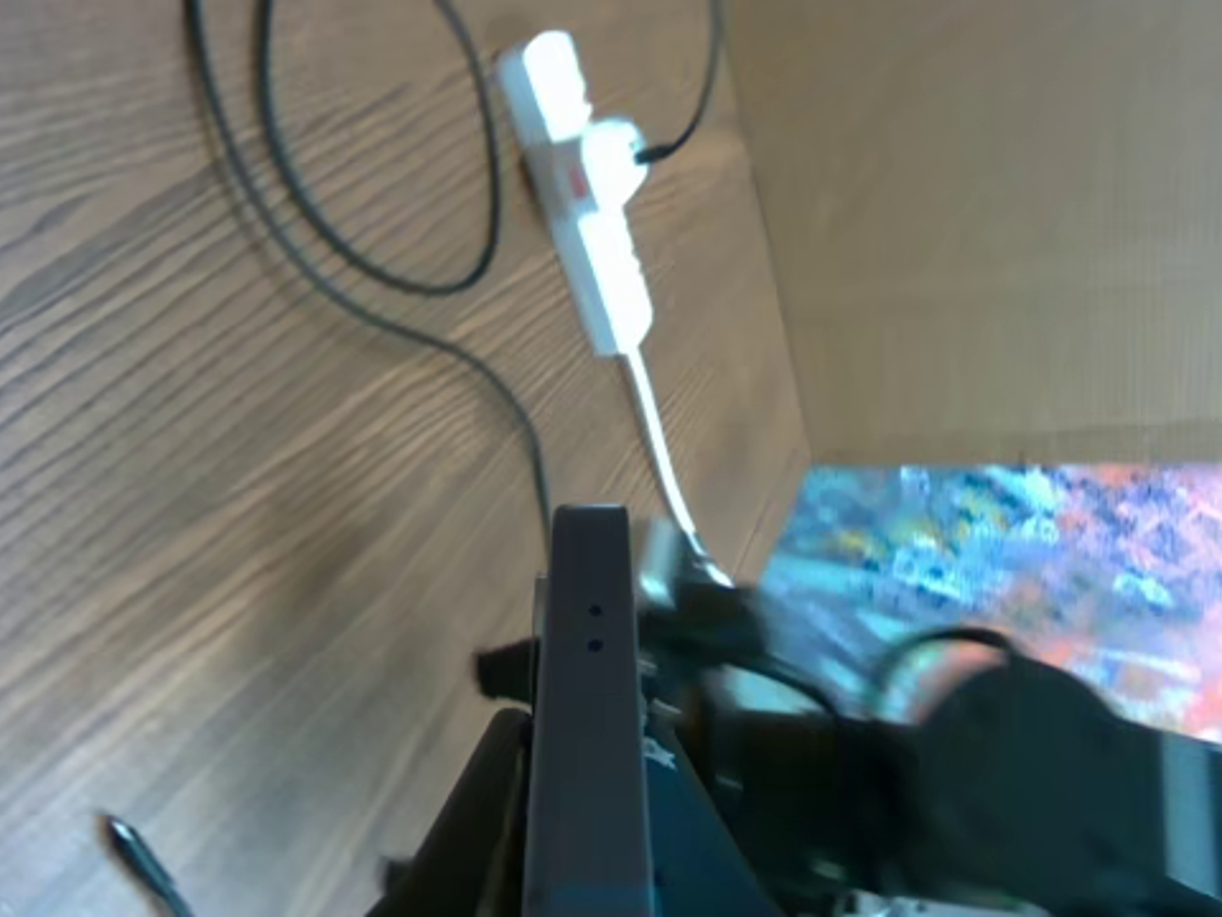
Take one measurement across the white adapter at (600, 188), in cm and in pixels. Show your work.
Physical size ~ 6.8 cm
Edges: (543, 207), (645, 174)
Size in the image = sqrt((645 - 543)**2 + (207 - 174)**2) = 107 px
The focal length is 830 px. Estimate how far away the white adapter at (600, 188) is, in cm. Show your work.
Distance = focal length * physical size / size in the image = 830 * 6.8 / 107 = 52.7 cm
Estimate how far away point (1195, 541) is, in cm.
89.3
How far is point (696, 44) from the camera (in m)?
0.76
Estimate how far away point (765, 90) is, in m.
0.84
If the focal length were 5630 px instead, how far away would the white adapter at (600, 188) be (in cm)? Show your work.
Distance = focal length * physical size / size in the image = 5630 * 6.8 / 107 = 357.8 cm
